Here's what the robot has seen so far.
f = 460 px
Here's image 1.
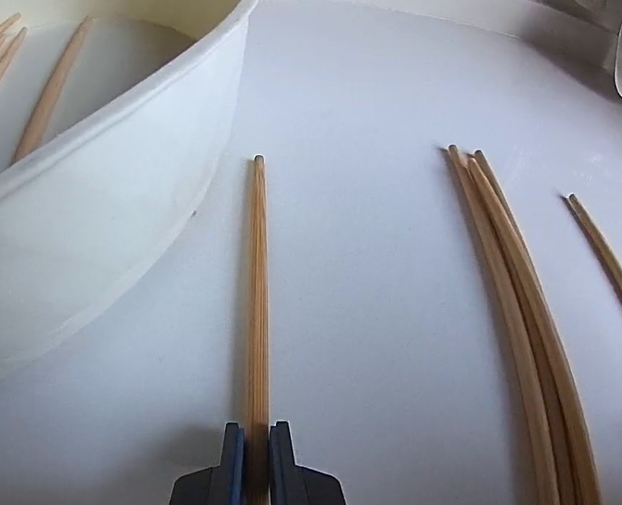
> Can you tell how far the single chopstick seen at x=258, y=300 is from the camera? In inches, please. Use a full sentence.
The scene depth at the single chopstick seen at x=258, y=300 is 6.0 in.
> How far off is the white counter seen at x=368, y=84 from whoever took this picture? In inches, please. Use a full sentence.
The camera sees the white counter seen at x=368, y=84 at a depth of 10.0 in.
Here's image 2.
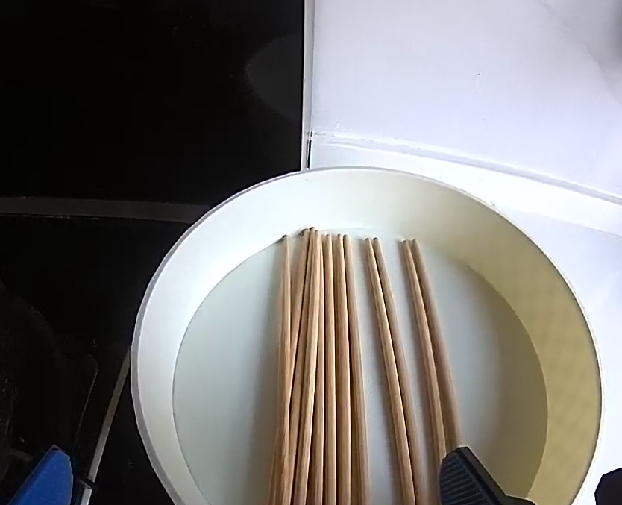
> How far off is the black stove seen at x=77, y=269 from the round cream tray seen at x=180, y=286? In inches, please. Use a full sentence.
The distance separating the round cream tray seen at x=180, y=286 and the black stove seen at x=77, y=269 is roughly 5.3 in.
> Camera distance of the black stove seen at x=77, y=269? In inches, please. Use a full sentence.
Along the camera's viewing axis, the black stove seen at x=77, y=269 is 14.0 in out.
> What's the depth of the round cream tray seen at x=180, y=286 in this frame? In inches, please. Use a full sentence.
The round cream tray seen at x=180, y=286 is at a depth of 11.2 in.
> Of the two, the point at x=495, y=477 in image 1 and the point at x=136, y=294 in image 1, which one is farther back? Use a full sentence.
Of the point at x=495, y=477 in image 1 and the point at x=136, y=294 in image 1, the one farther from the camera is the point at x=136, y=294 in image 1.
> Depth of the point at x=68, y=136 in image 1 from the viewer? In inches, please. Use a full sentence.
The distance from the camera to the point at x=68, y=136 in image 1 is 3.1 in.
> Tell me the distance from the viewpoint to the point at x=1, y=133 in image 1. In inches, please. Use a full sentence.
In camera coordinates, the point at x=1, y=133 in image 1 has a depth of 6.6 in.
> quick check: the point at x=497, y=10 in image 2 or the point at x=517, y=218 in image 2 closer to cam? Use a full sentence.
Looking at the point at x=497, y=10 in image 2 and the point at x=517, y=218 in image 2, the camera sits closer to the point at x=497, y=10 in image 2.
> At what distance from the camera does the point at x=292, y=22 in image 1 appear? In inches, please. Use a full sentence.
The z-distance from the camera to the point at x=292, y=22 in image 1 is 12.1 in.
